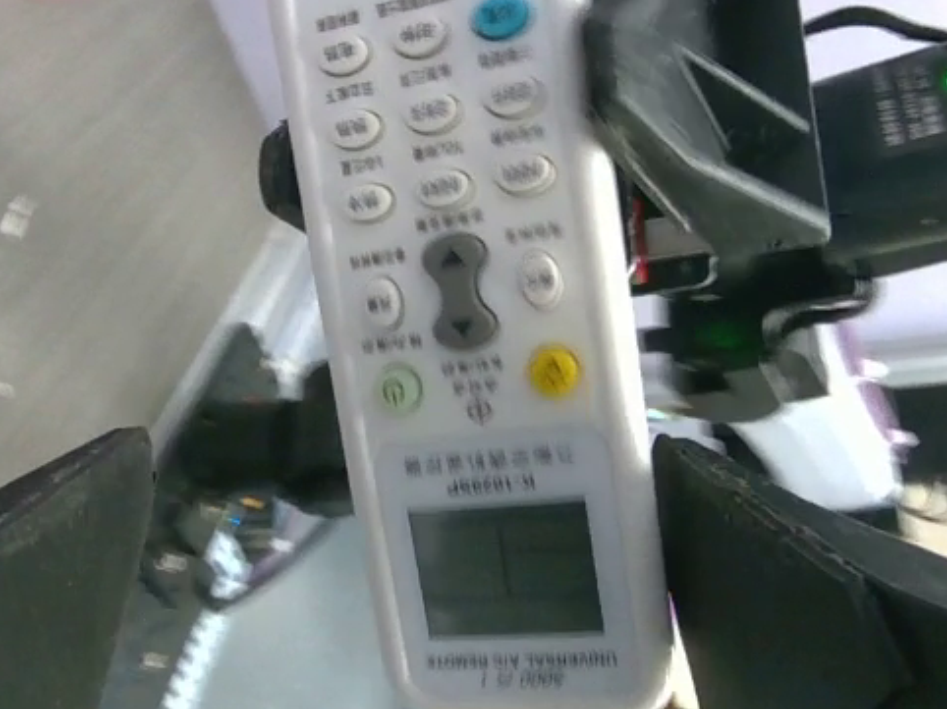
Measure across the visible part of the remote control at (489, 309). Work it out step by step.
True span ~ 4.7 cm
Edges: (326, 332), (629, 291)
Span in pixels = sqrt((629 - 326)**2 + (332 - 291)**2) = 306 px
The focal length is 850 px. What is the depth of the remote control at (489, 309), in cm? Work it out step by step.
Depth = focal length * true span / span in pixels = 850 * 4.7 / 306 = 13.1 cm
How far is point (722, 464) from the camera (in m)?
0.119
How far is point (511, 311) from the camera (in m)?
0.127
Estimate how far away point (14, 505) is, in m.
0.101
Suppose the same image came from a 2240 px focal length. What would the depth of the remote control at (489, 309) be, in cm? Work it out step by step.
Depth = focal length * true span / span in pixels = 2240 * 4.7 / 306 = 34.4 cm
